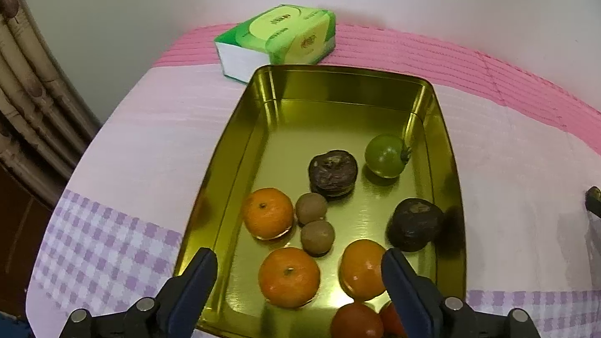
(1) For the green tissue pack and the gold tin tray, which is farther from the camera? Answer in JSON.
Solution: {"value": "green tissue pack"}
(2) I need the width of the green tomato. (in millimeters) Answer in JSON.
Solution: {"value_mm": 35}
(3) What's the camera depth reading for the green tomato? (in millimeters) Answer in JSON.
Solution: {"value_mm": 196}
